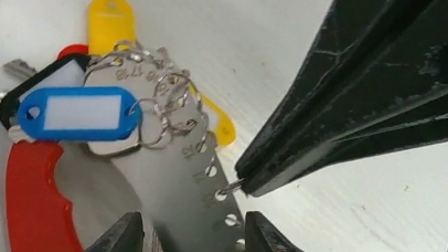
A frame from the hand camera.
[request] Counting pixel rows from the top of the image, which of the red plastic handle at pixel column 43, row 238 or the blue-tagged key at pixel column 67, row 113 has the higher row index?
1. the blue-tagged key
2. the red plastic handle
[reply] 2
[request] Relative to the red plastic handle, is a leftward gripper move in the camera view a move away from or toward it?
1. toward
2. away from
[reply] 1
